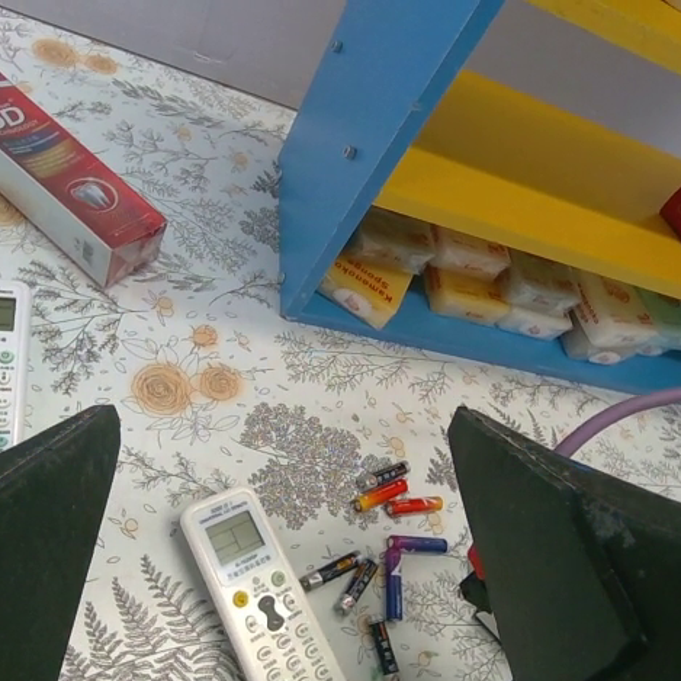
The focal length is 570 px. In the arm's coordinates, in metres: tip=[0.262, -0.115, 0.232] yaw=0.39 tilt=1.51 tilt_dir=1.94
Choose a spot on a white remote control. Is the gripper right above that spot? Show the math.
White remote control: at (288, 659)
Going straight down, the gripper lands at: (131, 598)
Offset right in the picture ~ 0.083 m
Offset up in the picture ~ -0.028 m
Picture right, in the arm's axes = (cos(yaw), sin(yaw)) = (cos(0.39), sin(0.39)) = (0.925, 0.380)
Picture up, in the arm's axes = (-sin(yaw), cos(yaw)) = (-0.380, 0.925)
Move = offset right * picture right + offset up * picture up = 0.083 * (0.925, 0.380) + (-0.028) * (-0.380, 0.925) = (0.087, 0.006) m
Target = tip + move = (0.262, -0.115) + (0.087, 0.006) = (0.349, -0.109) m
Distance to move = sqrt(0.087**2 + 0.006**2) = 0.087 m
Lined up (within 0.02 m)? 0.087 >= 0.02, so no
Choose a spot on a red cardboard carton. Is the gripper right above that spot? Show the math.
Red cardboard carton: at (80, 204)
Going straight down, the gripper lands at: (131, 598)
Offset right in the picture ~ -0.085 m
Offset up in the picture ~ 0.236 m
Picture right, in the arm's axes = (cos(yaw), sin(yaw)) = (cos(0.39), sin(0.39)) = (0.925, 0.380)
Picture up, in the arm's axes = (-sin(yaw), cos(yaw)) = (-0.380, 0.925)
Move = offset right * picture right + offset up * picture up = -0.085 * (0.925, 0.380) + 0.236 * (-0.380, 0.925) = (-0.168, 0.186) m
Target = tip + move = (0.262, -0.115) + (-0.168, 0.186) = (0.094, 0.071) m
Distance to move = sqrt((-0.168)**2 + 0.186**2) = 0.251 m
Lined up (within 0.02 m)? 0.251 >= 0.02, so no
